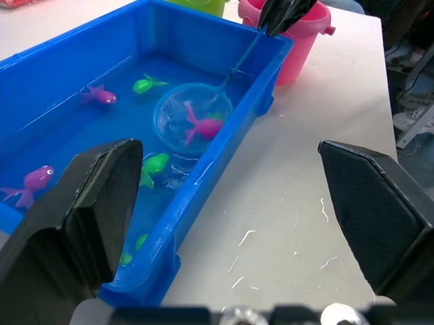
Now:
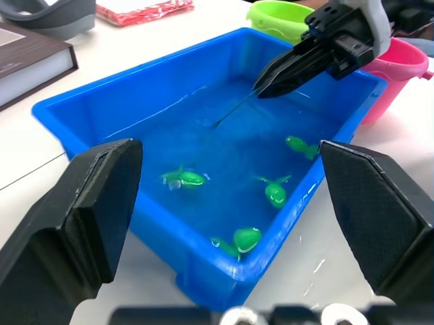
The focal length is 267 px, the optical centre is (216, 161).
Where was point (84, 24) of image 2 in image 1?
out of view
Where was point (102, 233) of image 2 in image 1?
on the gripper
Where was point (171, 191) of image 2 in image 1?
hidden
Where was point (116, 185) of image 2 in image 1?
on the gripper
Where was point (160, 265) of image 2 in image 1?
hidden
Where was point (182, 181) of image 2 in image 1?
hidden
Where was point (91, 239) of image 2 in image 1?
on the gripper
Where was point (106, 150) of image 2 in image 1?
on the gripper
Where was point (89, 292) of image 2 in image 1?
on the gripper
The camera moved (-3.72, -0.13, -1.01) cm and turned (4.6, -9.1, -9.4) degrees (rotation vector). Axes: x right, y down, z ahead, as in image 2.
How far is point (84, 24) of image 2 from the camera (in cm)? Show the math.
In image 1: out of view, so can't triangulate
Depth ≈ 43.8 cm
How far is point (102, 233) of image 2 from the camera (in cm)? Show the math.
In image 1: it moves with the camera, so can't triangulate
Depth ≈ 6.2 cm
